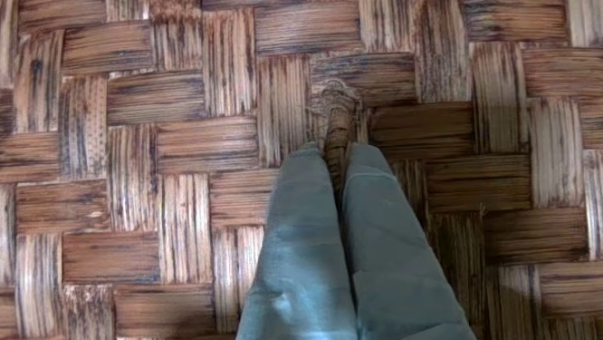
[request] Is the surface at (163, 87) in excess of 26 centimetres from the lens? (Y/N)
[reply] N
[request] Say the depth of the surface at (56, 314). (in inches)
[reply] 6.1 inches
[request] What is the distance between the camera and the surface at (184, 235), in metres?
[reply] 0.153 metres
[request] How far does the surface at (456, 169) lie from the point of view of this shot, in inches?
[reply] 5.9 inches
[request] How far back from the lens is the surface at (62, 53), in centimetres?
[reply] 16.1 centimetres
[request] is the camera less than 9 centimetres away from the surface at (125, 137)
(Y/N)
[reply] N
